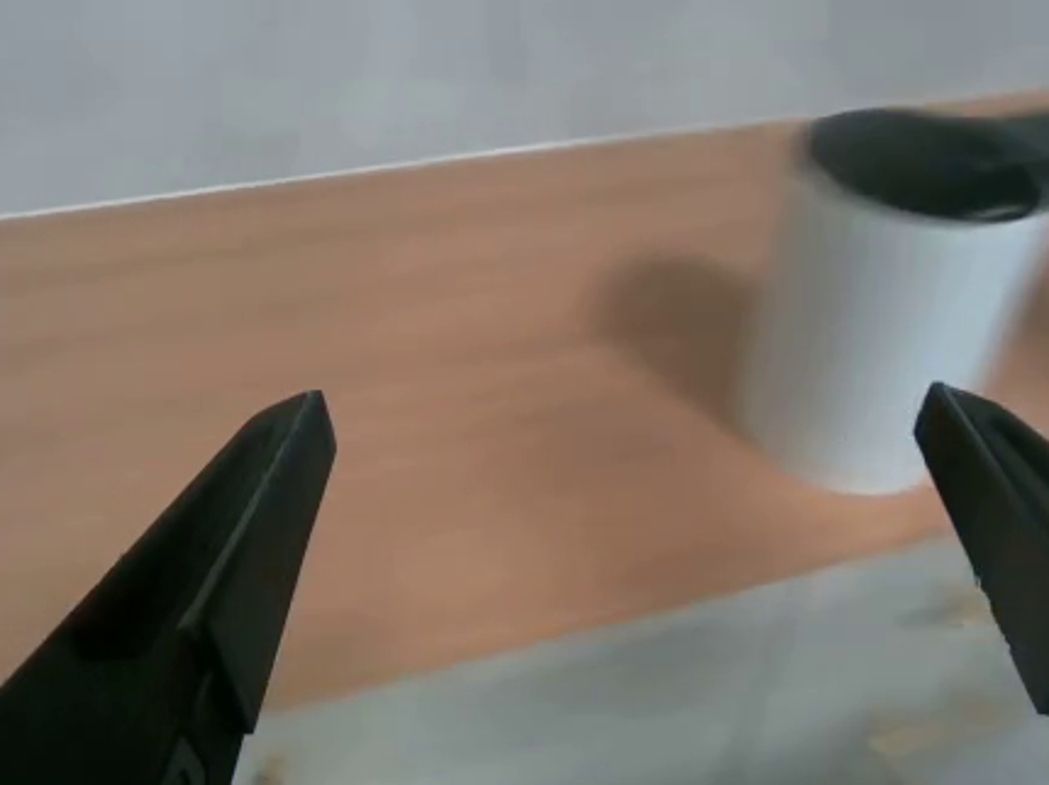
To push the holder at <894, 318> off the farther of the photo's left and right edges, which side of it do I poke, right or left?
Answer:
Right
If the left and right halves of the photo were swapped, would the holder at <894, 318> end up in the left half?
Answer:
Yes
